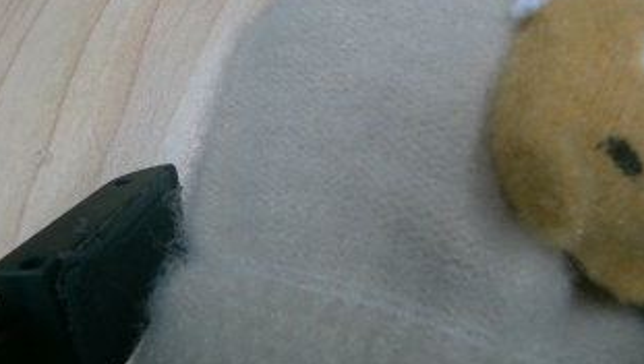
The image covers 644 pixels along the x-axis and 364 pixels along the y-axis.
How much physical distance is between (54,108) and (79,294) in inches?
2.66

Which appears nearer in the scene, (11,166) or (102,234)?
(102,234)

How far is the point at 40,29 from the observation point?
0.401ft

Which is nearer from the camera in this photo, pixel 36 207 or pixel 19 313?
pixel 19 313

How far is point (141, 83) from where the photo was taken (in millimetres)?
115

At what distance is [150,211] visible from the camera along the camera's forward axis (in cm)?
8.1

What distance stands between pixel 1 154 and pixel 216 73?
0.053 m

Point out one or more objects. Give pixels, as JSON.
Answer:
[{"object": "beige fur", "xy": [369, 199]}]

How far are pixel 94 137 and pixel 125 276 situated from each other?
5.1 centimetres

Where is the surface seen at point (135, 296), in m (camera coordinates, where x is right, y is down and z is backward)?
(-0.030, 0.019, -0.075)

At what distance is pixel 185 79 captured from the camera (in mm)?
114

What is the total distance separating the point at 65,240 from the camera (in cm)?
6.8

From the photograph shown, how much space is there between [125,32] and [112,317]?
80 millimetres

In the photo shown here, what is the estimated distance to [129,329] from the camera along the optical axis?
0.072 meters

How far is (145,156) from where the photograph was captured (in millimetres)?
108

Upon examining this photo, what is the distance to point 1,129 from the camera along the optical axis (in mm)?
113

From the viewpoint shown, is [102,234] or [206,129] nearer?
[102,234]

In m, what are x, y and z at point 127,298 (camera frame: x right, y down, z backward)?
(-0.030, 0.018, -0.073)
